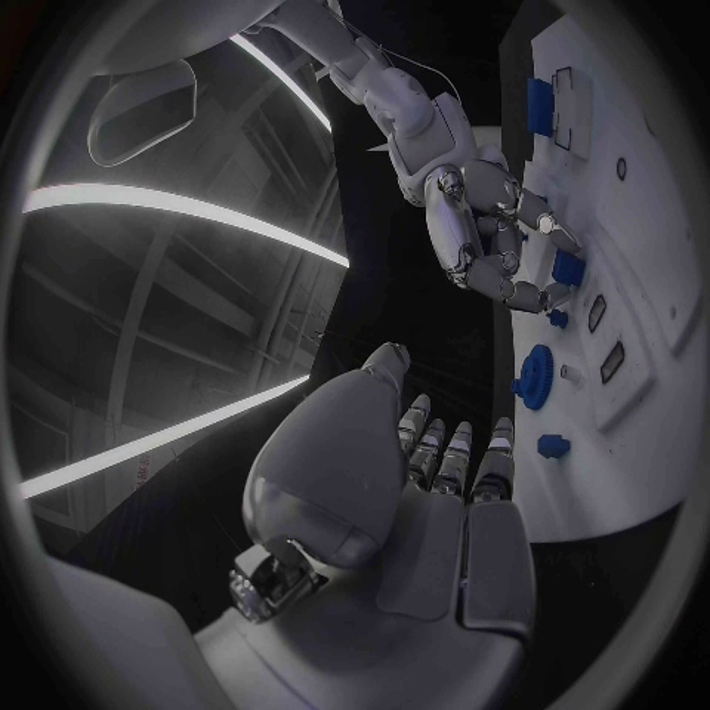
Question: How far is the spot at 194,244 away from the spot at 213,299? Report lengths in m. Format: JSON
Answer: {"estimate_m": 0.514}

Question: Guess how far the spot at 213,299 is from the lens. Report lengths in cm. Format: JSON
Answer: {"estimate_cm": 161.6}

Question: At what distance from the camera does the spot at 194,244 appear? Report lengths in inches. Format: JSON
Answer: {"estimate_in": 58.6}

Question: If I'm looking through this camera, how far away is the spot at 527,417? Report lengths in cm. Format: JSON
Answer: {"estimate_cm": 15.3}

